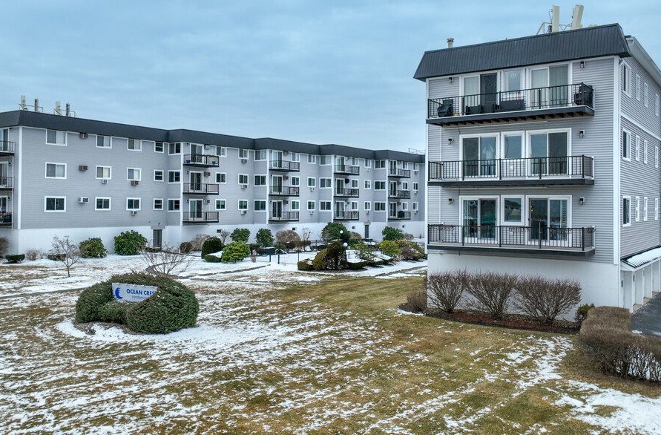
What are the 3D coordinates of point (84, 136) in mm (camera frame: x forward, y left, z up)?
(42079, 20074, 6560)

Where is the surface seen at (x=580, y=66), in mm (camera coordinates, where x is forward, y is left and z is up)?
(18597, -9032, 5453)

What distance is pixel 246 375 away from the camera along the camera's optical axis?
12091mm

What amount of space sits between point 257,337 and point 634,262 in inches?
554

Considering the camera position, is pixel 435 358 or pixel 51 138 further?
pixel 51 138

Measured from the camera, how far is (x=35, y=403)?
10287 mm

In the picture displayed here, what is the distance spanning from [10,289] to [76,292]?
11.2 ft

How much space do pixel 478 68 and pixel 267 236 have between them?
3361 cm

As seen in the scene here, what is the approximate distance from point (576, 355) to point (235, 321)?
10.9m

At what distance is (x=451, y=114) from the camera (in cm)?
2067

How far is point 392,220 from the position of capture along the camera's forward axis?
2640 inches

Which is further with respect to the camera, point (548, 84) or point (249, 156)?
point (249, 156)

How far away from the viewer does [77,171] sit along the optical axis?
41.6 m

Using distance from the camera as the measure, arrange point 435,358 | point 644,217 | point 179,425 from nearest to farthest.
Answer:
1. point 179,425
2. point 435,358
3. point 644,217

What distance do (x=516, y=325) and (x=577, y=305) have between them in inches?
99.3

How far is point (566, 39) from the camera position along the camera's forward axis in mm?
18626

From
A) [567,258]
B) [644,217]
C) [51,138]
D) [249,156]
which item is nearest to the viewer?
[567,258]

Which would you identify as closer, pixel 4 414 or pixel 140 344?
pixel 4 414

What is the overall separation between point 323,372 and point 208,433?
13.1 ft

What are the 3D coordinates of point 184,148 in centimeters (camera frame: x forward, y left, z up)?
(4735, 1341, 636)

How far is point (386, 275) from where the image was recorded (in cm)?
3160

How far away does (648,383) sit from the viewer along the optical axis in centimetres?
1133

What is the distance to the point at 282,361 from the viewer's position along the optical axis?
43.5ft
